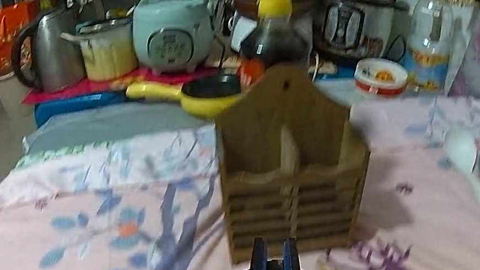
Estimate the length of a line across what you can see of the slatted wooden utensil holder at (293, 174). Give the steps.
True span ≈ 20.3 cm
Edges: (277, 65), (307, 252)
Apparent span = √((307 − 277)² + (252 − 65)²) = 189 px
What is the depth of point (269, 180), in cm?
31.2
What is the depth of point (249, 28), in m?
0.820
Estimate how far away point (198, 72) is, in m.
0.850
